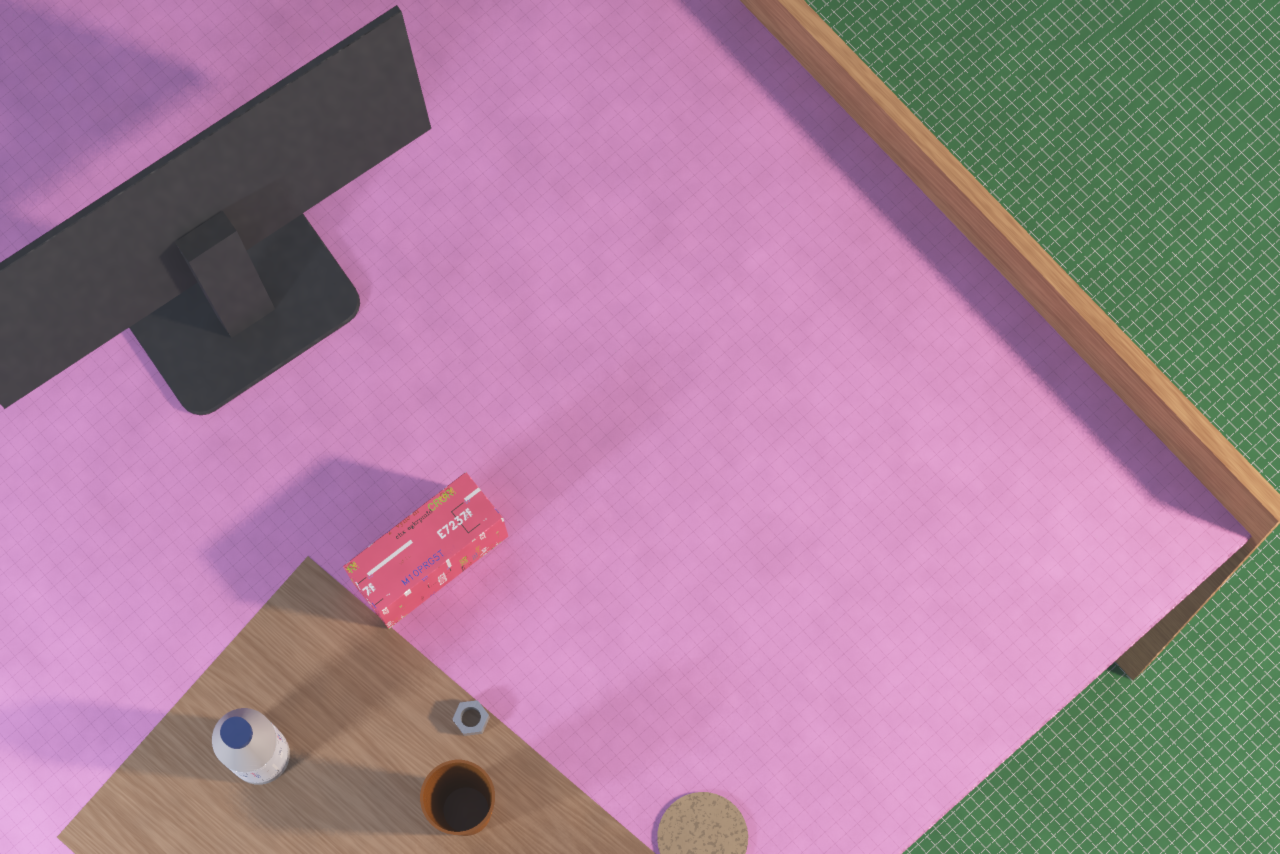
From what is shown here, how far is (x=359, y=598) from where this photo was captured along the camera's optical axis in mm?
3042

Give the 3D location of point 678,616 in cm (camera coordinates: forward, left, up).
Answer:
(303.1, -4.0, -19.5)

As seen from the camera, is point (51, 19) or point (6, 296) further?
point (51, 19)

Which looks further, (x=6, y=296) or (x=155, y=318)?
(x=155, y=318)

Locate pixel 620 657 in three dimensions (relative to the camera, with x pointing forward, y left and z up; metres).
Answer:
(3.022, 0.020, -0.236)

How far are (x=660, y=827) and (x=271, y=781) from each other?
398mm

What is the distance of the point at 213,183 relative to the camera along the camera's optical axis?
278.2 centimetres

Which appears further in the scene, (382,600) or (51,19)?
(51,19)

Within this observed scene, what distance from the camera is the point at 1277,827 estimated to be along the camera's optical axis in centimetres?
386.1

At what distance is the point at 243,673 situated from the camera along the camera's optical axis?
302.4cm

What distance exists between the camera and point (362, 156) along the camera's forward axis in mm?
2962

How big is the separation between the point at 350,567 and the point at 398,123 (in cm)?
44.7

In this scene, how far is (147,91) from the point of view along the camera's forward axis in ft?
10.433

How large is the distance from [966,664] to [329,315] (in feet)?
2.489

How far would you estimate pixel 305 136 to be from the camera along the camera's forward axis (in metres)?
2.823

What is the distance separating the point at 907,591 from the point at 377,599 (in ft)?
1.787

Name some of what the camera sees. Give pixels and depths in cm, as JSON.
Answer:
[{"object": "nut", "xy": [463, 709], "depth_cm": 299.4}, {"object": "box", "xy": [427, 550], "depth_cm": 295.8}]

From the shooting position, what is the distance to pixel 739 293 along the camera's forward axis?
10.215 feet
